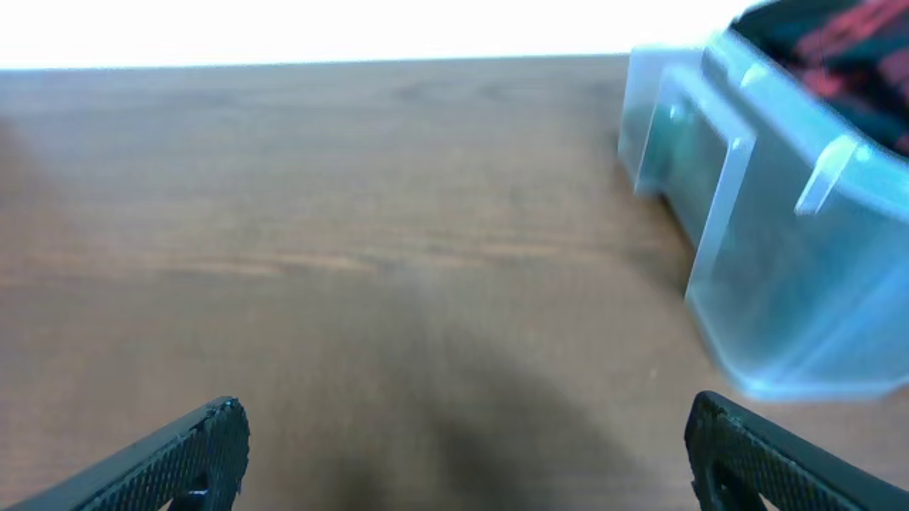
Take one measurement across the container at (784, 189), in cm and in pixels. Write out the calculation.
Physical span ≈ 15.9 cm
Edge pixels: (764, 56), (764, 398)
Apparent span = 398 - 56 = 342 px
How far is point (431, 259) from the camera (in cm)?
30.1
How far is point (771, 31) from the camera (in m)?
0.287
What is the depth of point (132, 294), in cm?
28.0
